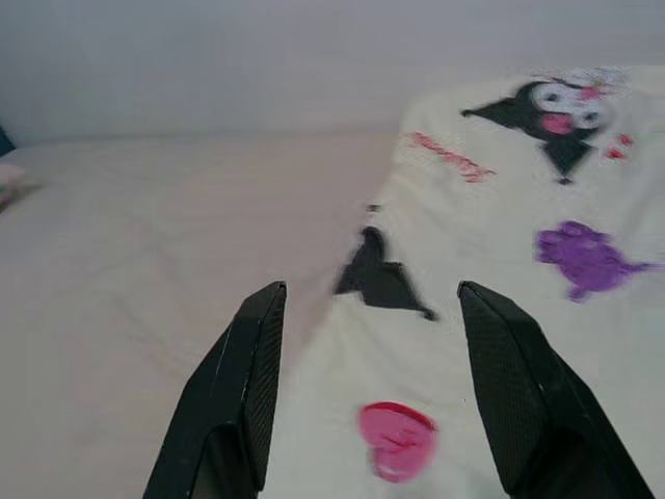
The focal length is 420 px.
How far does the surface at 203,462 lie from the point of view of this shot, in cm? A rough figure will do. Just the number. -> 6
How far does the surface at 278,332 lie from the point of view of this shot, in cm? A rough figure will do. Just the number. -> 10
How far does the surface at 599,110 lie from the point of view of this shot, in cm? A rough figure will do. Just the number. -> 61
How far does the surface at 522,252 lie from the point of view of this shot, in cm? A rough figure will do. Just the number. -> 48
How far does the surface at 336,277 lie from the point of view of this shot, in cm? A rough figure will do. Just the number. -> 58
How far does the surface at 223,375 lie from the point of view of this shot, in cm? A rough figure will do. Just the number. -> 7
